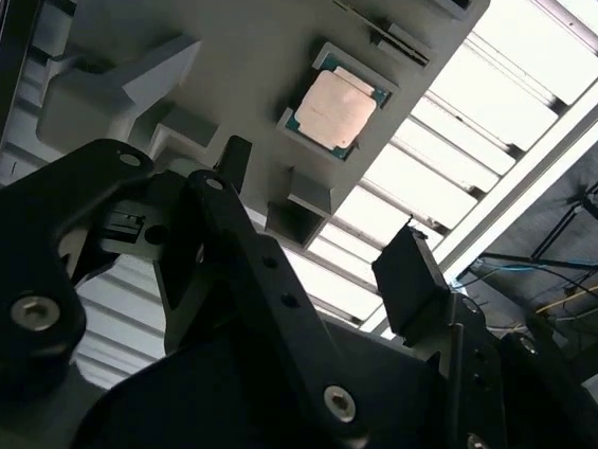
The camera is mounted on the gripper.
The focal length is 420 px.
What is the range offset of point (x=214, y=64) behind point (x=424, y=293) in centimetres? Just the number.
14.9
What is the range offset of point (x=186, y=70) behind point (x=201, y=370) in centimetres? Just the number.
20.4
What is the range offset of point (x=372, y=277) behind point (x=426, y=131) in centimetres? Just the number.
7.0
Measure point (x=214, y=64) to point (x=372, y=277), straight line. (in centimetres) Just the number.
21.7
